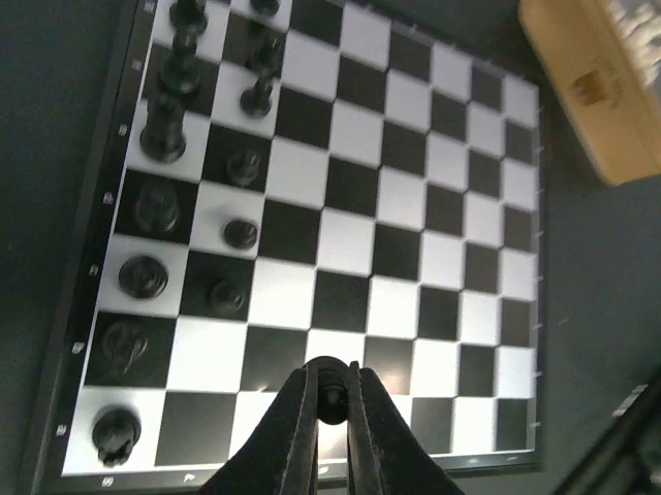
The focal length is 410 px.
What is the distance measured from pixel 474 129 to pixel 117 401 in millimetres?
253

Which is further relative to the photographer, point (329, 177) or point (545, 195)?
point (545, 195)

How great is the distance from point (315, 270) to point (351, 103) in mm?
98

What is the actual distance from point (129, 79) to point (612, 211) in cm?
37.5

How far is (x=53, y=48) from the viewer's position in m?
0.184

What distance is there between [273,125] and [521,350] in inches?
8.15

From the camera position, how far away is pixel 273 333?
0.195m

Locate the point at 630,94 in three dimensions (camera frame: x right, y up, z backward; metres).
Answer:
(0.222, 0.116, -0.298)

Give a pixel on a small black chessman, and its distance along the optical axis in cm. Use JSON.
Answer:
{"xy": [332, 401], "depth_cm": 8.6}

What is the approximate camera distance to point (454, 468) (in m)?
0.231

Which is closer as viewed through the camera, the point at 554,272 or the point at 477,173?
the point at 477,173

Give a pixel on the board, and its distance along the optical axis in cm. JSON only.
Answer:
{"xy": [413, 205], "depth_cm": 23.8}

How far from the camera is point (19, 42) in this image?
17.9 centimetres

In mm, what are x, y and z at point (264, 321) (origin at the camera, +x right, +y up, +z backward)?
(-32, -34, -194)

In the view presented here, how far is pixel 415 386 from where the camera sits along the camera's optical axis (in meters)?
0.225

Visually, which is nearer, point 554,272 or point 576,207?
point 554,272

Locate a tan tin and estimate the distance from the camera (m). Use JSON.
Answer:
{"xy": [605, 103], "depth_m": 0.313}

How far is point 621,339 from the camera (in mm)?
329

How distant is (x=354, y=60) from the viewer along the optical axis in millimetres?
234

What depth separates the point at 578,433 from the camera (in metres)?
0.296
